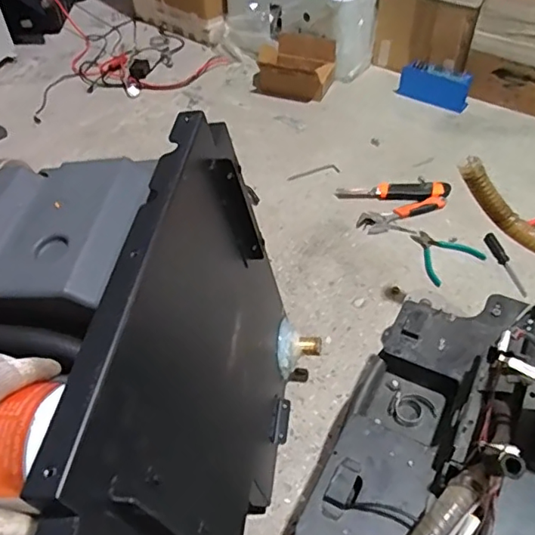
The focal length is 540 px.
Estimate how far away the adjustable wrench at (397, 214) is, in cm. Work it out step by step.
Edges: (356, 226), (445, 205)
Actual size across the line of sight ~ 17.3 cm
Size in the image = sqrt((445 - 356)**2 + (226 - 205)**2) = 91 px
Distance from the camera = focal length * actual size / size in the image = 540 * 17.3 / 91 = 102.7 cm
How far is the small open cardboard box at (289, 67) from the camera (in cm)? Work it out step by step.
Edges: (253, 78), (334, 78)
Actual size across the line of sight ~ 20.0 cm
Size in the image = 334 - 253 = 81 px
Distance from the camera = focal length * actual size / size in the image = 540 * 20.0 / 81 = 133.3 cm
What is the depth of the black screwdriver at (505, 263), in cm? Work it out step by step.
Edges: (486, 234), (526, 296)
Actual size across the line of sight ~ 12.7 cm
Size in the image = sqrt((526 - 486)**2 + (296 - 234)**2) = 74 px
Distance from the camera = focal length * actual size / size in the image = 540 * 12.7 / 74 = 92.7 cm
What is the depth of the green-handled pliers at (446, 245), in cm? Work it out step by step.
Edges: (432, 283), (483, 253)
Actual size across the line of sight ~ 10.4 cm
Size in the image = sqrt((483 - 432)**2 + (283 - 253)**2) = 59 px
Distance from the camera = focal length * actual size / size in the image = 540 * 10.4 / 59 = 95.2 cm
